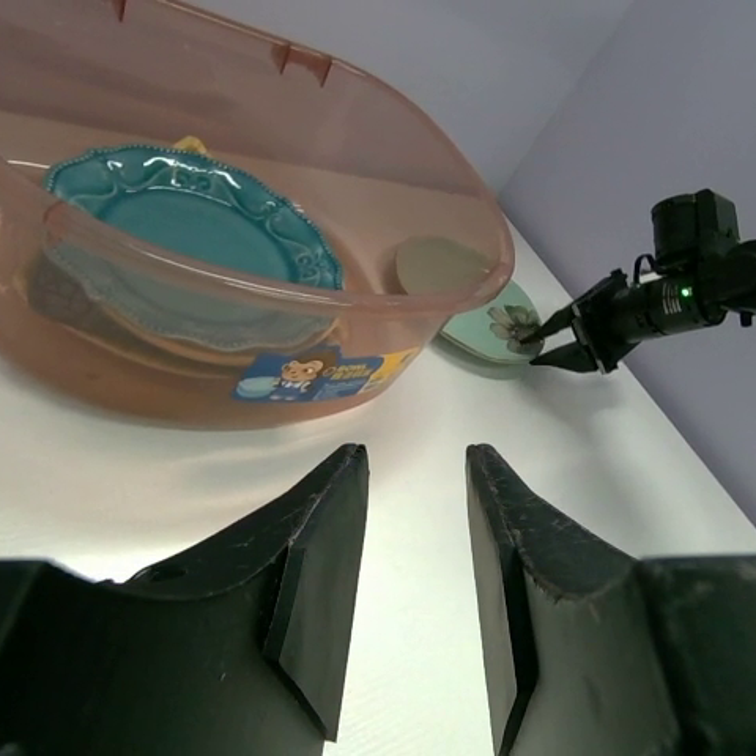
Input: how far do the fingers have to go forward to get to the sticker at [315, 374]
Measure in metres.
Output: around 0.181m
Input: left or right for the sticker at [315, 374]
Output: left
